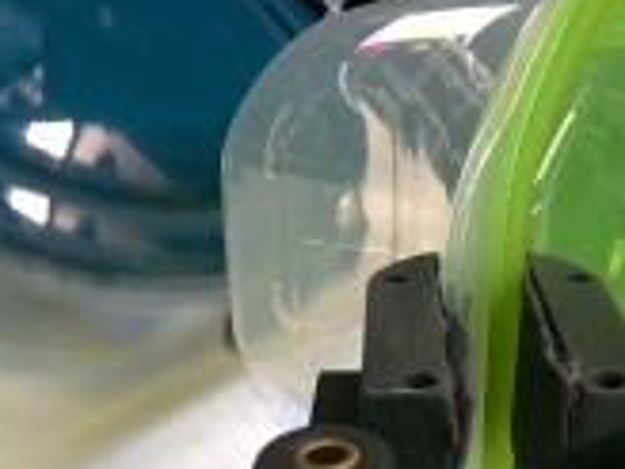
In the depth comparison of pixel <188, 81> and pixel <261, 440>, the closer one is pixel <188, 81>.
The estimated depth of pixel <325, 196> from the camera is 16.4 cm.
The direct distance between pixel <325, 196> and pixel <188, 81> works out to 8.0 cm.
